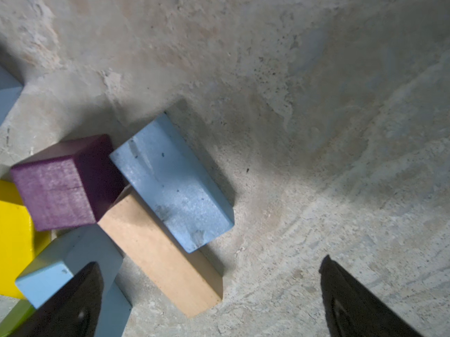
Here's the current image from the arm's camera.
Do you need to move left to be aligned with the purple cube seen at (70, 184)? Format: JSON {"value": true}
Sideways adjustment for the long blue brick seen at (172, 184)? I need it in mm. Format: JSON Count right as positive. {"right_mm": -16}
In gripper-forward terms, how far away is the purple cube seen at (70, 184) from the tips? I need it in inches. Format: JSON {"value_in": 0.5}
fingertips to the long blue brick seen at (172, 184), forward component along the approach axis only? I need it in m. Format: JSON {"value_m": 0.025}
